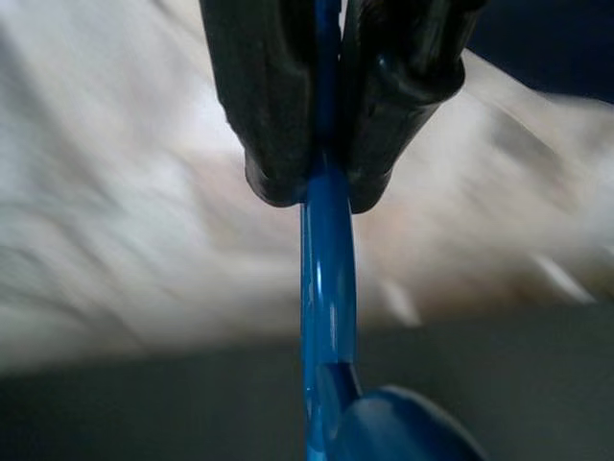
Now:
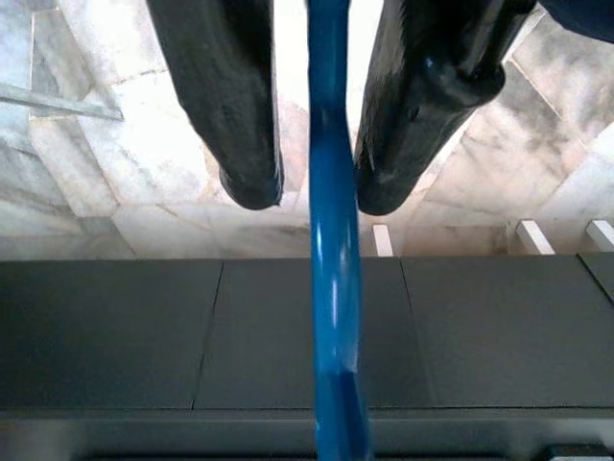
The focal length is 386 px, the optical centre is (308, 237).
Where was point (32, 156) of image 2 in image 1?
[29, 258]
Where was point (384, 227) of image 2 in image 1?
[397, 283]
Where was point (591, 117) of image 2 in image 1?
[589, 149]
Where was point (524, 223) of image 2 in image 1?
[541, 261]
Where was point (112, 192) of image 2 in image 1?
[113, 284]
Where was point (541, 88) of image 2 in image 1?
[534, 128]
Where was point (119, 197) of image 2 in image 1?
[120, 288]
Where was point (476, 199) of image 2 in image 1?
[487, 243]
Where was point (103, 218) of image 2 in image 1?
[105, 311]
